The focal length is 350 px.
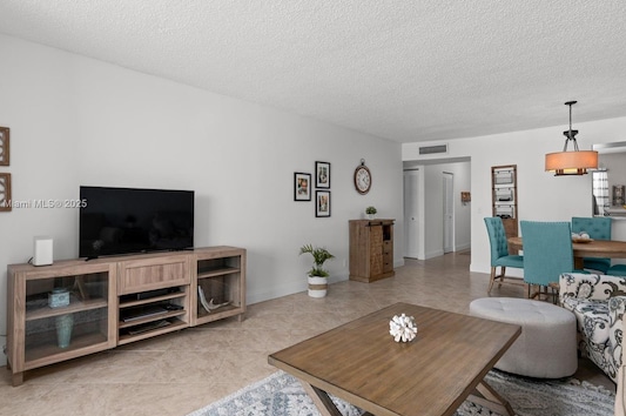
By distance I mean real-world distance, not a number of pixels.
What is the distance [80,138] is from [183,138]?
932 millimetres

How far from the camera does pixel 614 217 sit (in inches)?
195

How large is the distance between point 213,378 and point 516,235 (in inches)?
209

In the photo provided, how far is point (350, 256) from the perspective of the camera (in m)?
5.65

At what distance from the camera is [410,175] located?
8.11 metres

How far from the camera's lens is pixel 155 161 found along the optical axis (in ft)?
11.3

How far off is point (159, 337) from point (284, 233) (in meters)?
2.00

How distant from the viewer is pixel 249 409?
205 centimetres

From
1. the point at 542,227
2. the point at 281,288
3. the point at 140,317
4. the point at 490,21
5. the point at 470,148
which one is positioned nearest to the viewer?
the point at 490,21

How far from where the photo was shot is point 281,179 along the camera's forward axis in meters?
4.64

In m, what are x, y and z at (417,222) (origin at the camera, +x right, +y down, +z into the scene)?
(2.35, 0.33, 7.92)

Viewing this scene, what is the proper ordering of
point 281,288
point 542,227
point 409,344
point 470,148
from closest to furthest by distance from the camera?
point 409,344 → point 542,227 → point 281,288 → point 470,148

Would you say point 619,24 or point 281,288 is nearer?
point 619,24

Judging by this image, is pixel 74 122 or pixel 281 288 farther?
pixel 281 288

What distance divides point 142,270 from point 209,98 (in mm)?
2001

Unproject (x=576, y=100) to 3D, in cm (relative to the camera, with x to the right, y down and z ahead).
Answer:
(304, -124, 405)

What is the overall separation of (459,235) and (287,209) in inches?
252

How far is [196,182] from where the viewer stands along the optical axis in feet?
12.3

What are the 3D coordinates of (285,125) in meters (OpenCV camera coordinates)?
(-0.37, -1.11, 4.69)

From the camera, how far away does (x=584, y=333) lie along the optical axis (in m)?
2.43

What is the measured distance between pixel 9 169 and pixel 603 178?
6.93 m

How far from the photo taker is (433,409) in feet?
4.07
